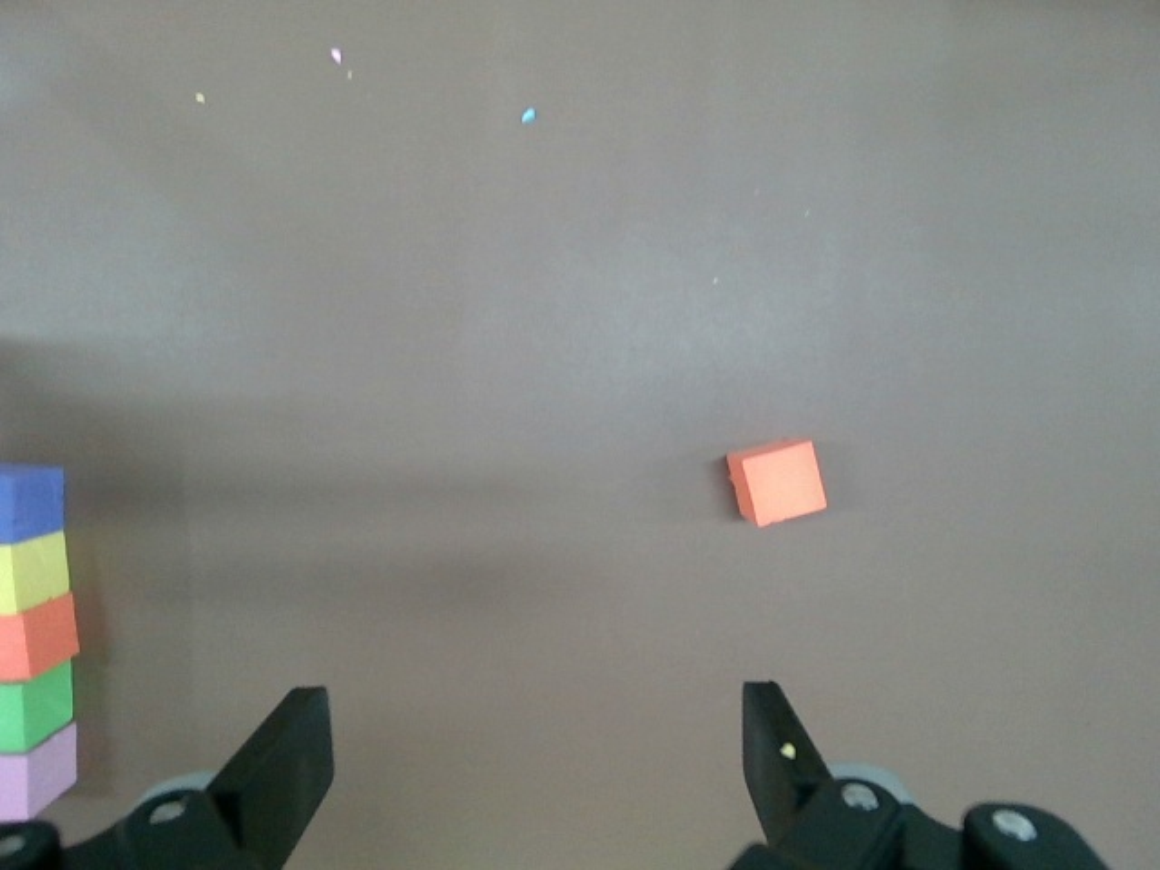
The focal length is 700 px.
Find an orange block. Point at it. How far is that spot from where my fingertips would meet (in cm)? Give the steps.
Where the fingertips would meet: at (538, 693), depth: about 16.4 cm
Orange block: at (778, 483), depth: about 59.5 cm
Forward = object depth - fingertip depth = 59.5 - 16.4 = 43.1 cm
Right of the fingertips: about 17.5 cm
Down from the fingertips: about -2.1 cm
Straight-line distance = sqrt(forward^2 + right^2 + down^2) = sqrt(43.1^2 + 17.5^2 + (-2.1)^2) = 46.6 cm
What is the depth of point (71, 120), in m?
0.613
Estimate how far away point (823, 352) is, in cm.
64.6
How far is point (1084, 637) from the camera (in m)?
0.671
